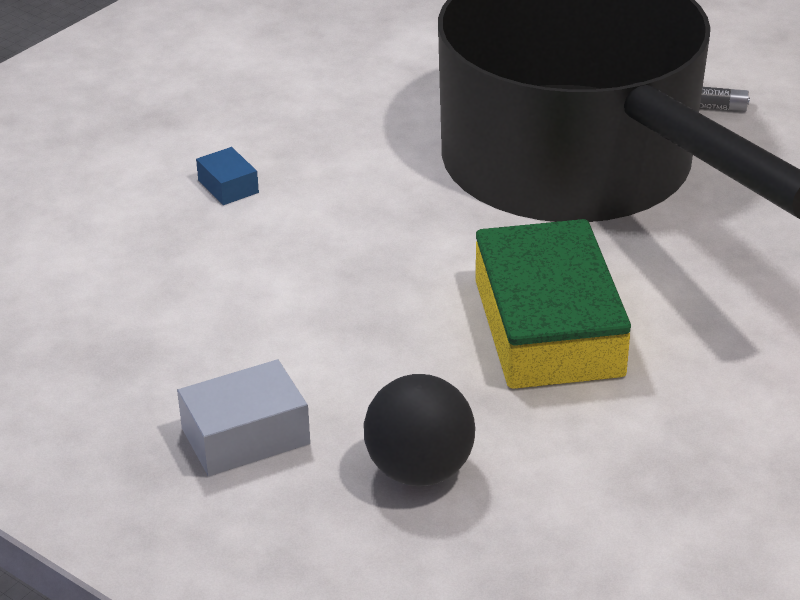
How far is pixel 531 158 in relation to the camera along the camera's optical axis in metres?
1.02

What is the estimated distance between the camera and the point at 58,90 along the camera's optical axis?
3.868 feet

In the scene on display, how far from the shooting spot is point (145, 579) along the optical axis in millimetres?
810

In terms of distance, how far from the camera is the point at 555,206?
1036mm

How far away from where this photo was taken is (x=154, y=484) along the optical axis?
862 millimetres

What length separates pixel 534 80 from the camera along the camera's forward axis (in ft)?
3.82

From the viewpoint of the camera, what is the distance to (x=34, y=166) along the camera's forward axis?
1102 millimetres

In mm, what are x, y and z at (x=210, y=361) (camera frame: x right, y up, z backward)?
(-106, -34, -940)

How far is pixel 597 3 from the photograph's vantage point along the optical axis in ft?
3.70

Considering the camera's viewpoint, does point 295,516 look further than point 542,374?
No

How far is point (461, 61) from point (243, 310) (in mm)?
201

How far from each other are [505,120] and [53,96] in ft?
1.14

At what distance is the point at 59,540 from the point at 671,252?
0.41m

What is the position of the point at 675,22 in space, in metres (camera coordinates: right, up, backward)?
(0.180, 0.181, -1.094)

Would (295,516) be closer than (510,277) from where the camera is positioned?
Yes

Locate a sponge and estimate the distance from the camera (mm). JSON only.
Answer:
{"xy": [551, 304], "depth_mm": 916}

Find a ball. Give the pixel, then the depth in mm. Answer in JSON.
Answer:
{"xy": [419, 430], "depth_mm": 822}

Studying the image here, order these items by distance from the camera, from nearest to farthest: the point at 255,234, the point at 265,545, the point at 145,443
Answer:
the point at 265,545, the point at 145,443, the point at 255,234

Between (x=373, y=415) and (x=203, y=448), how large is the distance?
9.2 cm
